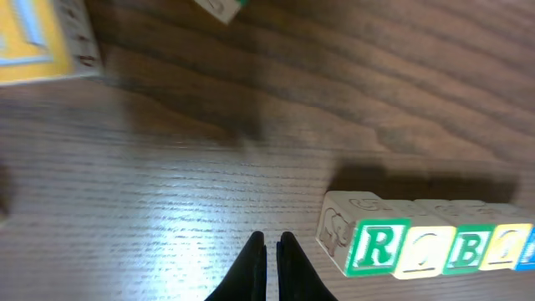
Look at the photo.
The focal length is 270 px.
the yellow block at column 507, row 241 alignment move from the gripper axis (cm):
right 13.7, down 4.2
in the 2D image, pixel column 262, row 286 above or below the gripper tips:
below
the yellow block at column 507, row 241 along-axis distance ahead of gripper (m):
0.045
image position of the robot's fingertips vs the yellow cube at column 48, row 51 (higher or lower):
lower
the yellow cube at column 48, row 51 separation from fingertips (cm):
8.6
